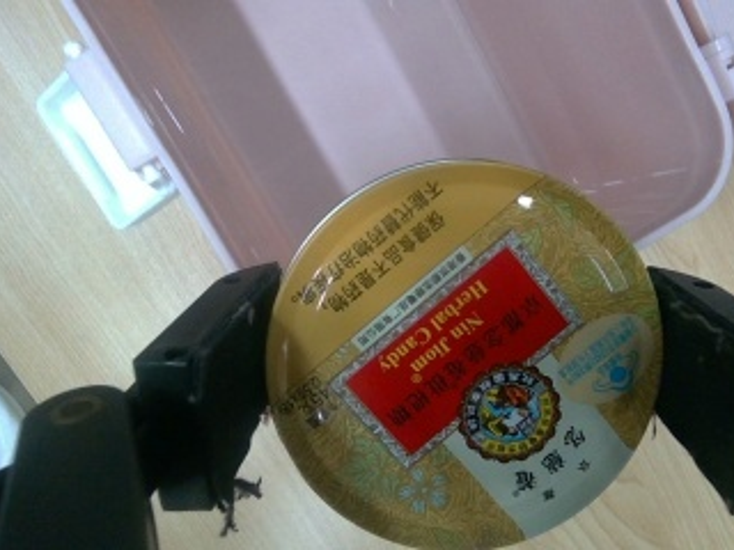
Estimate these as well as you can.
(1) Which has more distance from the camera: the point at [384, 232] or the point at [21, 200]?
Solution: the point at [21, 200]
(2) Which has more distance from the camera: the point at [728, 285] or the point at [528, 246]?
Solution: the point at [728, 285]
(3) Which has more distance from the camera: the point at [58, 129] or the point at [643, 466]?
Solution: the point at [643, 466]
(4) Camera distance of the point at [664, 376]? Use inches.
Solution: 3.4 in
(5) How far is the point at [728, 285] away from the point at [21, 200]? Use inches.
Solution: 15.5 in
